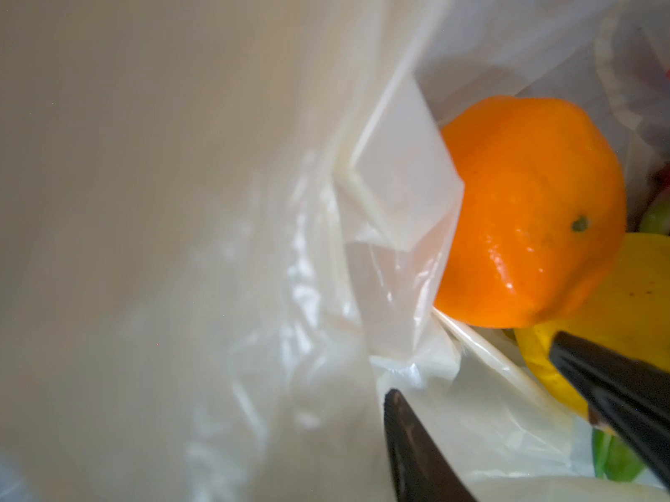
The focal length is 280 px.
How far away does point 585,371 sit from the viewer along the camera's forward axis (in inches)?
3.35

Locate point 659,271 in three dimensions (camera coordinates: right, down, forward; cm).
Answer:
(12.4, 0.7, 10.9)

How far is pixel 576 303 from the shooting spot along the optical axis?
99 millimetres

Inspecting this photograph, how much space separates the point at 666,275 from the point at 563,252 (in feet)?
0.190

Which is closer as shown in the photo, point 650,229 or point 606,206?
point 606,206

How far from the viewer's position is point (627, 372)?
0.242 ft

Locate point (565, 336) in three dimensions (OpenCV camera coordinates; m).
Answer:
(0.074, 0.026, 0.092)

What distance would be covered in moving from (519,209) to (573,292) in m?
0.037

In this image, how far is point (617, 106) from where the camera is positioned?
138 millimetres

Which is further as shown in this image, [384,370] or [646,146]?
[646,146]

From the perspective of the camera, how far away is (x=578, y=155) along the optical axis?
85mm

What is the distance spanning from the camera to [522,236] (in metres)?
0.085

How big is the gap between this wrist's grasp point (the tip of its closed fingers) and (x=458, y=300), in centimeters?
5.5

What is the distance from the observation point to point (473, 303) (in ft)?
0.315

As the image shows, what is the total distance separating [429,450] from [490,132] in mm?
87

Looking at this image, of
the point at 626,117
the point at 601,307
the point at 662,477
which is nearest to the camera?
the point at 662,477

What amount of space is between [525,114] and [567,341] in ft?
0.223

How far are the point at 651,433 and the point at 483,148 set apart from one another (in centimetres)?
8.5

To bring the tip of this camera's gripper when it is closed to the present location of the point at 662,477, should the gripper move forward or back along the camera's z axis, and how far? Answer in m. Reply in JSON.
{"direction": "back", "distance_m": 0.017}

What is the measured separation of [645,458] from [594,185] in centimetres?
7.5

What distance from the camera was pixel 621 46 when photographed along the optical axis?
0.427ft

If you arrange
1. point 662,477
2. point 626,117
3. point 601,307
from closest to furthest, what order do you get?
point 662,477 < point 601,307 < point 626,117

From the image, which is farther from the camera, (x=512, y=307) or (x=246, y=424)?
(x=246, y=424)

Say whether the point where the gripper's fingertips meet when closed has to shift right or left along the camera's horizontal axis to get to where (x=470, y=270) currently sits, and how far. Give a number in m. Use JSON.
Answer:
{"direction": "right", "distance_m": 0.045}

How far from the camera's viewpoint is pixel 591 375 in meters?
0.084

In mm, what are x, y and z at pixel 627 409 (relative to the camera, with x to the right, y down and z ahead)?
(80, 41, 78)

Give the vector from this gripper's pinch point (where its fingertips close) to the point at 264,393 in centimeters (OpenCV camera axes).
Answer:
(-2.9, 0.6, 2.1)
